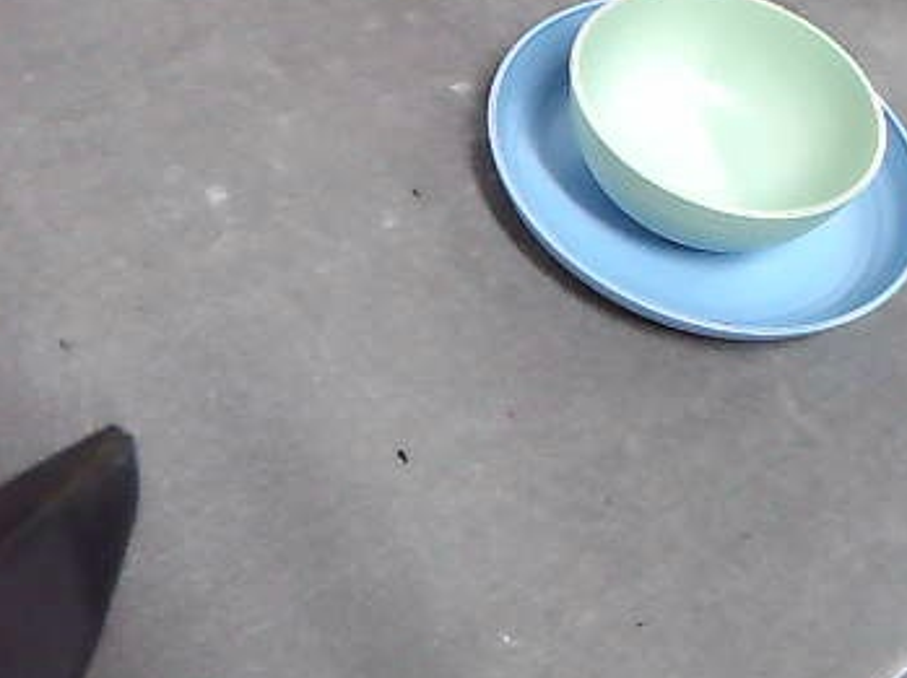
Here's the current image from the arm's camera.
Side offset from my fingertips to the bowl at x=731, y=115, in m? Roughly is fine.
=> right 0.07 metres
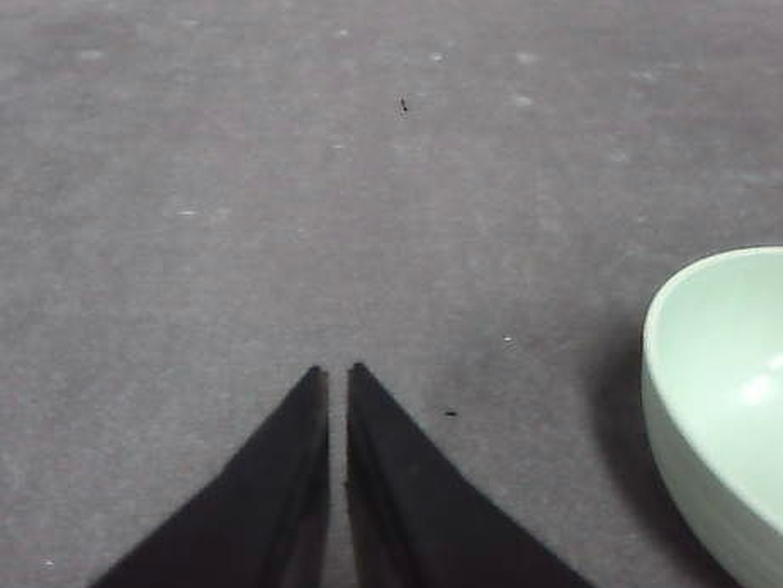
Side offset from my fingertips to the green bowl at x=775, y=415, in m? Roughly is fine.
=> right 0.15 metres
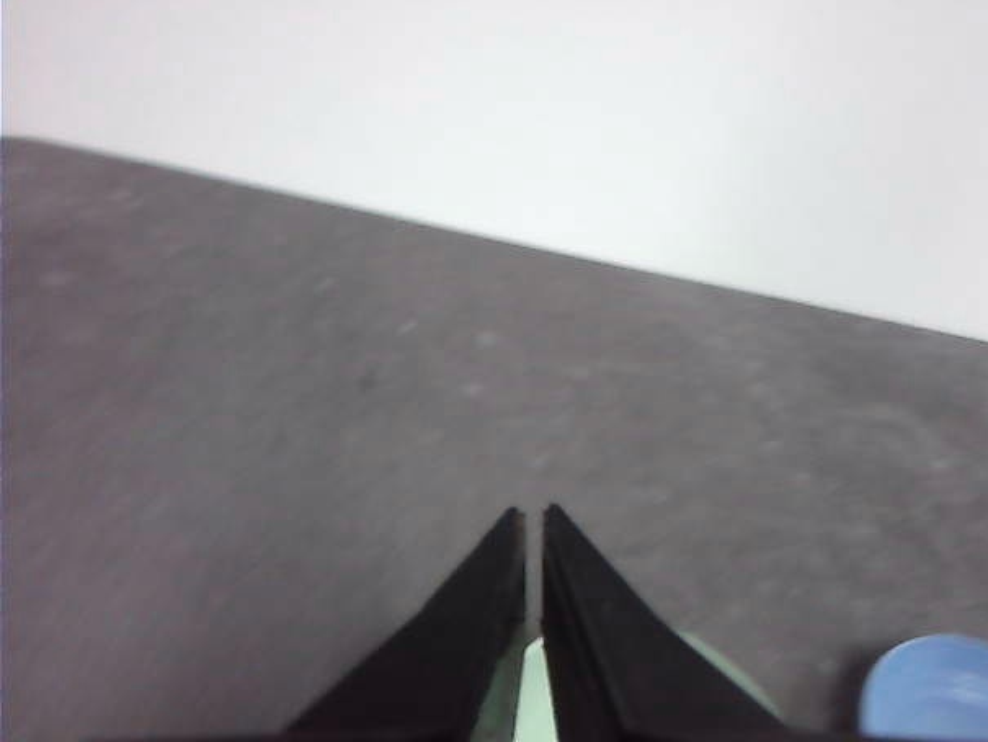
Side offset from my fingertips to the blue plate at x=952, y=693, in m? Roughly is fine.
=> right 0.24 metres
